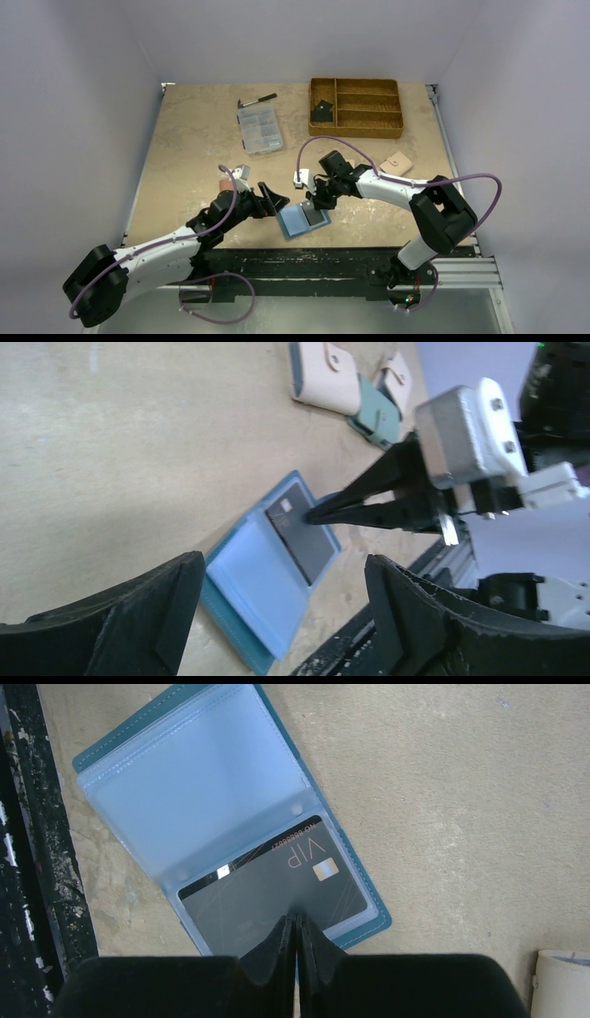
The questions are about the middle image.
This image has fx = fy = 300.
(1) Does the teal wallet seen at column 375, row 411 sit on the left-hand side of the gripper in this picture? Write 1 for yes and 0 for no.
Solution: 0
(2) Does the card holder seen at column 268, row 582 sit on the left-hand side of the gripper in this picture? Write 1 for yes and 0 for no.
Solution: 1
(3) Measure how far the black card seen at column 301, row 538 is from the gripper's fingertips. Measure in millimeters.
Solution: Something like 131 mm.
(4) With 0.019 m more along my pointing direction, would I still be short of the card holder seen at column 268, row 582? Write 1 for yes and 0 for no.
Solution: 1
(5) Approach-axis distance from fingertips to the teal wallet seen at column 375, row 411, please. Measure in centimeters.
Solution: Close to 29.2 cm.
